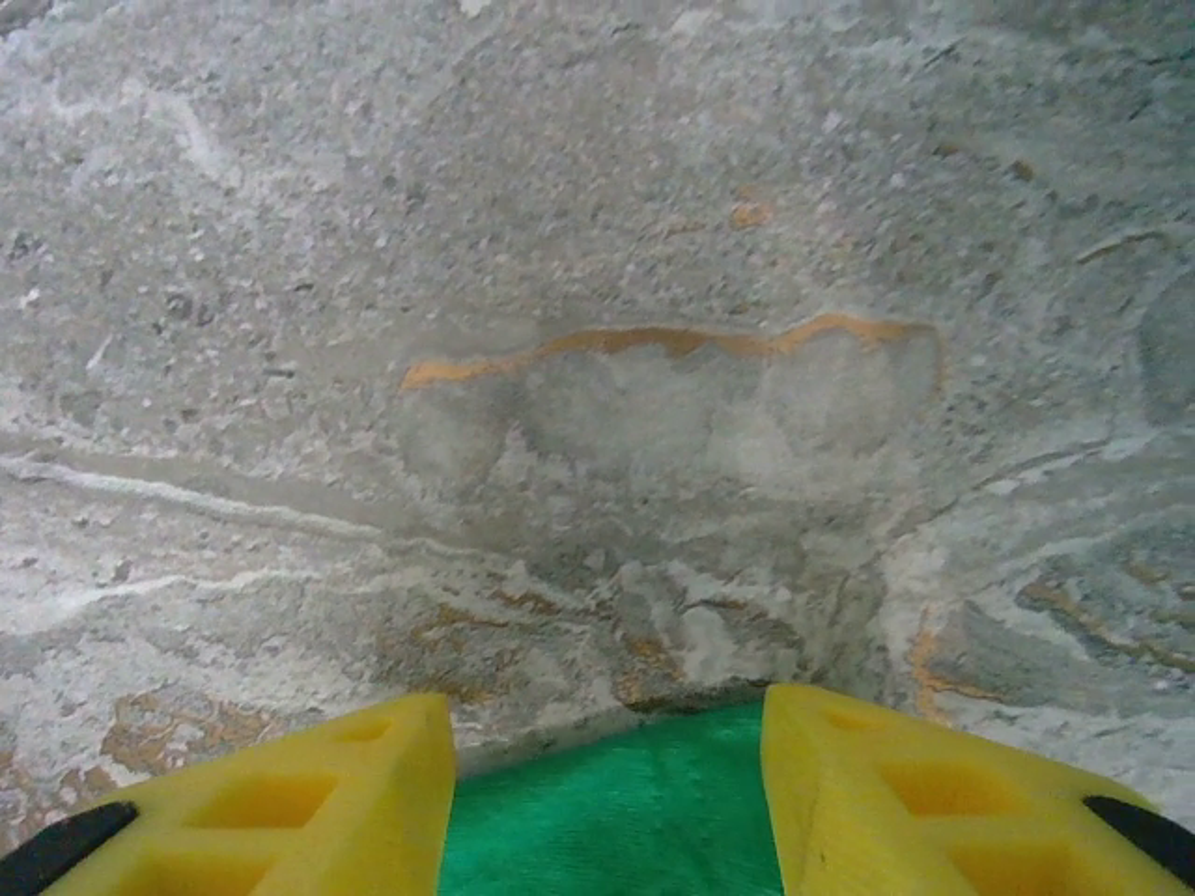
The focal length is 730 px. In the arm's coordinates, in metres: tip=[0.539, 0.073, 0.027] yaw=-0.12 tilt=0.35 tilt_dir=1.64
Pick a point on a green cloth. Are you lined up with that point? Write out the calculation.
Green cloth: at (654, 811)
Going straight down, the gripper lands at: (611, 703)
Error right in the picture ≈ 0.006 m
Error up in the picture ≈ -0.015 m
Picture right, in the arm's axes = (cos(yaw), sin(yaw)) = (cos(-0.12), sin(-0.12)) = (0.993, -0.120)
Picture up, in the arm's axes = (-sin(yaw), cos(yaw)) = (0.120, 0.993)
Move = error right · picture right + error up · picture up = 0.006 · (0.993, -0.120) + (-0.015) · (0.120, 0.993) = (0.004, -0.016) m
Target = tip + move = (0.539, 0.073) + (0.004, -0.016) = (0.543, 0.057) m
Length of the move = √(0.004² + (-0.016)²) = 0.016 m
Lined up (within 0.02 m)? 0.016 < 0.02, so yes
